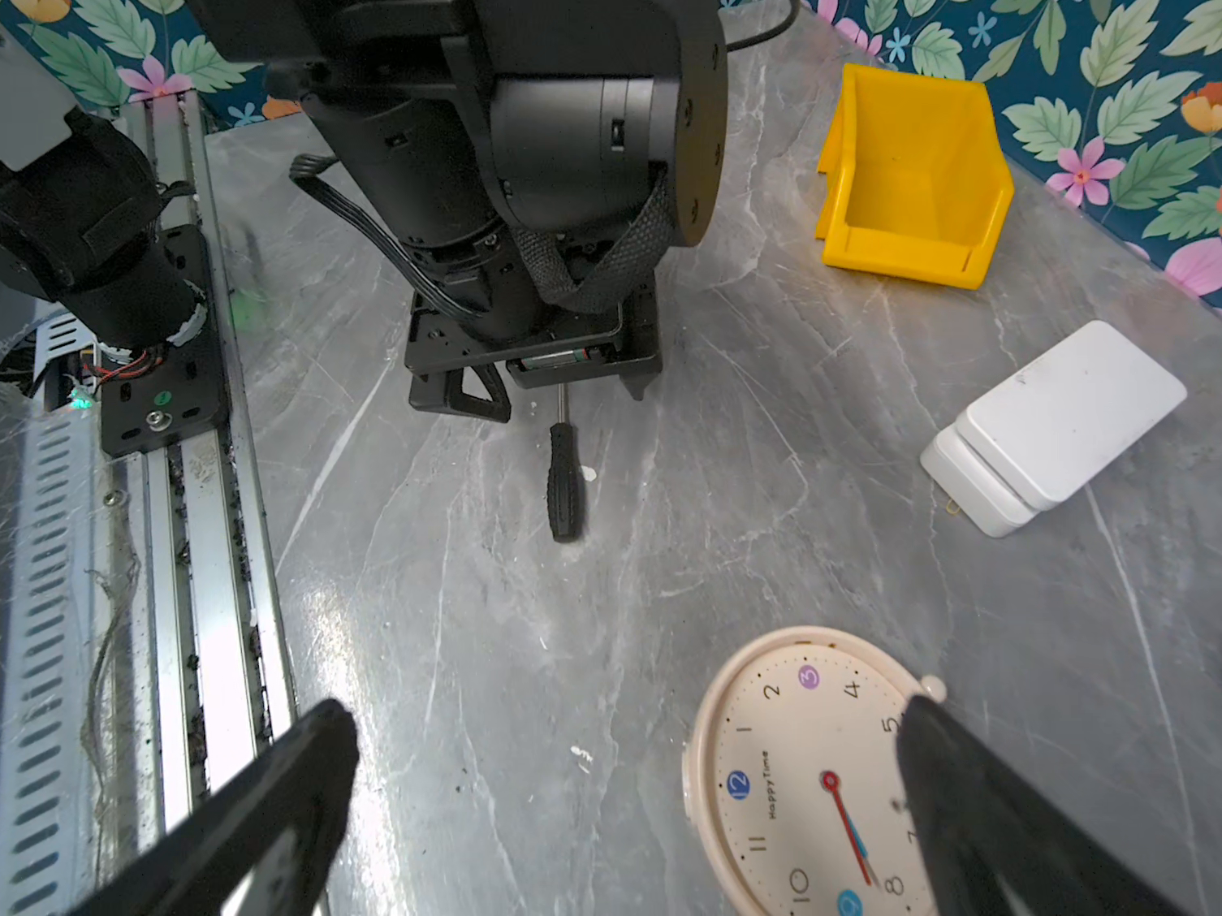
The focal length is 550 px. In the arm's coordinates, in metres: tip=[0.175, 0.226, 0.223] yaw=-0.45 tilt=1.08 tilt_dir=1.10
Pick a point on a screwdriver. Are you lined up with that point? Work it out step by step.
Screwdriver: at (564, 481)
Where the gripper would land, going straight down: (597, 789)
Offset right in the picture ≈ -0.021 m
Offset up in the picture ≈ 0.151 m
Picture right, in the arm's axes = (cos(yaw), sin(yaw)) = (cos(-0.45), sin(-0.45)) = (0.900, -0.435)
Picture up, in the arm's axes = (-sin(yaw), cos(yaw)) = (0.435, 0.900)
Move = offset right · picture right + offset up · picture up = -0.021 · (0.900, -0.435) + 0.151 · (0.435, 0.900) = (0.047, 0.145) m
Goal = tip + move = (0.175, 0.226) + (0.047, 0.145) = (0.222, 0.371) m
Length of the move = √(0.047² + 0.145²) = 0.152 m
Lined up (within 0.02 m)? 0.152 ≥ 0.02, so no
